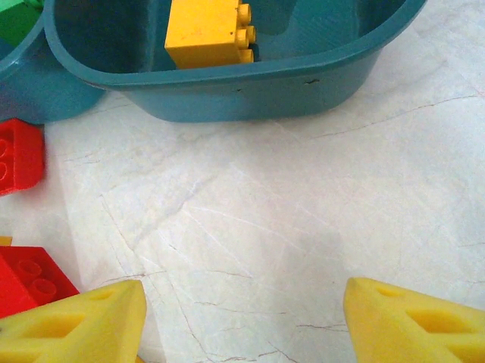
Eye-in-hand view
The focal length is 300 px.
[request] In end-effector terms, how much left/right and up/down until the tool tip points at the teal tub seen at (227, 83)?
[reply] left 0.006 metres, up 0.057 metres
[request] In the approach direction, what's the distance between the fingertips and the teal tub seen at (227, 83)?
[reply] about 0.047 metres
